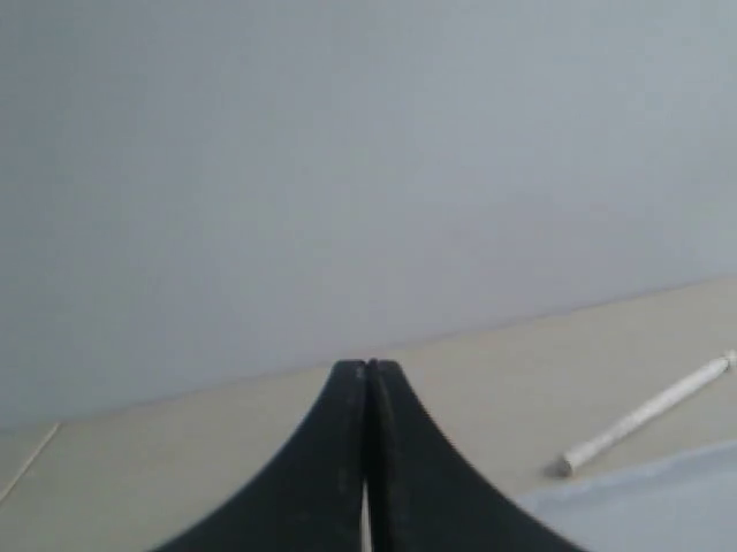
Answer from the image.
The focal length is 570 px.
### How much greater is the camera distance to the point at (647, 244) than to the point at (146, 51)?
0.119 meters

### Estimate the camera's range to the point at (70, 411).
0.696 meters

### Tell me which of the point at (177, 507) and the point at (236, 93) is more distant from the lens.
The point at (236, 93)

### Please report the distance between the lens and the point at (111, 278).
0.649 meters

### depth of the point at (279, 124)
0.608 meters

